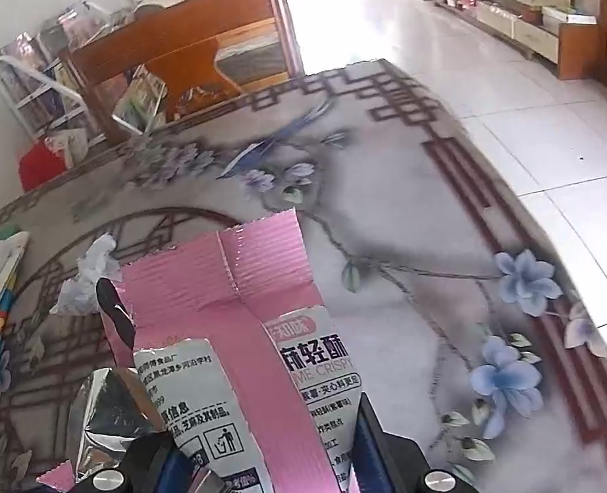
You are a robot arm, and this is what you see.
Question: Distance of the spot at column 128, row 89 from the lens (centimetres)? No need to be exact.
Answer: 128

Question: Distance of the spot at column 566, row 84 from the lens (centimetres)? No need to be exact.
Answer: 190

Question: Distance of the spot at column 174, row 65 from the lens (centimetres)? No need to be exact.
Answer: 65

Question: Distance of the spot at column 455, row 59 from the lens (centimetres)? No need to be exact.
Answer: 231

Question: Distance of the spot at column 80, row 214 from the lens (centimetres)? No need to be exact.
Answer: 55

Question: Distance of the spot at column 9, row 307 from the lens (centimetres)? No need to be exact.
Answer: 45

